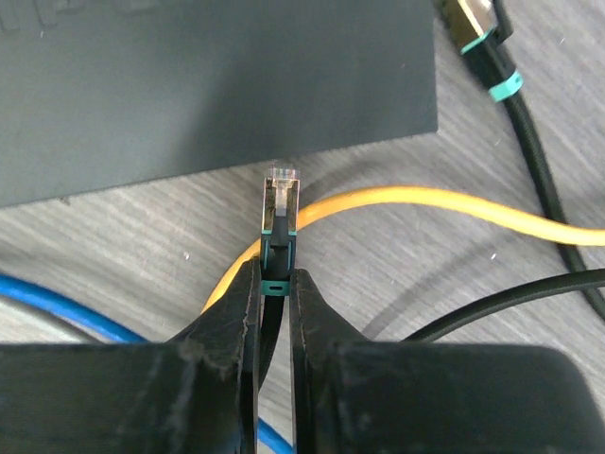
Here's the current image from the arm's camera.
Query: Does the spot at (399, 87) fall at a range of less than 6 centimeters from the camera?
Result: No.
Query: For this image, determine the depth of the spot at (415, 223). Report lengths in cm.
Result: Approximately 16.2 centimeters.
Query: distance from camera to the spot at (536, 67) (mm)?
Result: Approximately 152 millimeters.
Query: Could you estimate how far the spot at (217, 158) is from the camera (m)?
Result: Approximately 0.119 meters.
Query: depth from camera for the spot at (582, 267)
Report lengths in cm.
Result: Approximately 17.5 centimeters.
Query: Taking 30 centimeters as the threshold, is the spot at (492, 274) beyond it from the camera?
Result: No.
